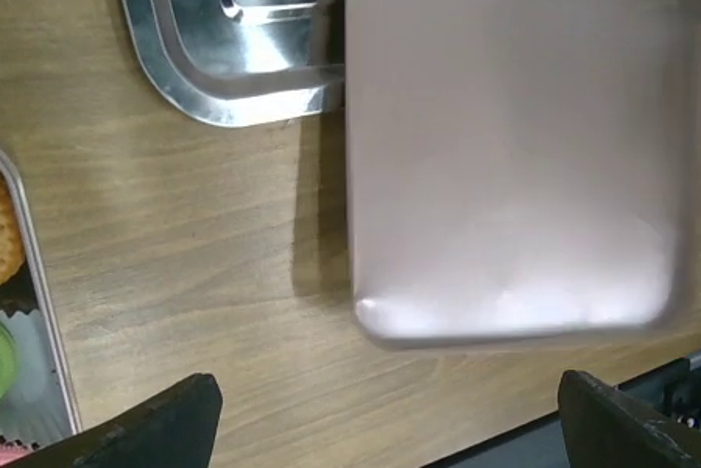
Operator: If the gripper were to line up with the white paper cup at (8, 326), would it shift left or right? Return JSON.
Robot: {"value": "left"}
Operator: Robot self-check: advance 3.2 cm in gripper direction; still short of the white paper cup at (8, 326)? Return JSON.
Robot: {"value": true}
